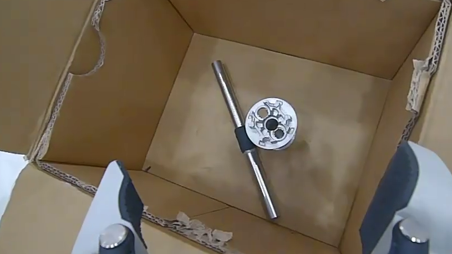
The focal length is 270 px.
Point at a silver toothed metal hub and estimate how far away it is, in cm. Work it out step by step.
Position in the image: (270, 121)
Edge pixels: (271, 97), (271, 149)
Size in pixels = 149 − 97 = 52 px
Physical size ≈ 5.6 cm
Distance = focal length × physical size ÷ size in pixels = 270 × 5.6 ÷ 52 = 29.1 cm
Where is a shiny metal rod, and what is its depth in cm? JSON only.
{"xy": [222, 76], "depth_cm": 36.8}
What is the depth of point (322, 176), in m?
0.336
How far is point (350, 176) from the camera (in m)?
0.329
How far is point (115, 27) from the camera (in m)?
0.275
